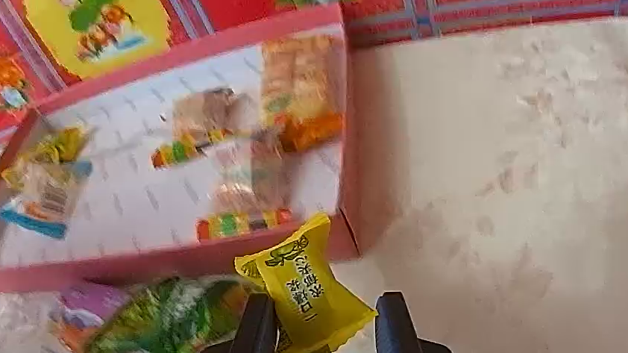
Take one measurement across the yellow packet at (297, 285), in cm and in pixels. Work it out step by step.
Physical span ≈ 3.4 cm
Opposite edges: (278, 245), (331, 352)
Span in pixels = √((331 − 278)² + (352 − 245)²) = 119 px
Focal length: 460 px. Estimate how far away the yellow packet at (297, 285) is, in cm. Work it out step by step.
Distance = focal length × physical span / span in pixels = 460 × 3.4 / 119 = 13.1 cm
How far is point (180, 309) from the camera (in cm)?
16.2
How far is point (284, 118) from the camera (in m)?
0.229
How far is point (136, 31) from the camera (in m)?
0.298
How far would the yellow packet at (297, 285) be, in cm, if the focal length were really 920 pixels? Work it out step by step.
Distance = focal length × physical span / span in pixels = 920 × 3.4 / 119 = 26.3 cm
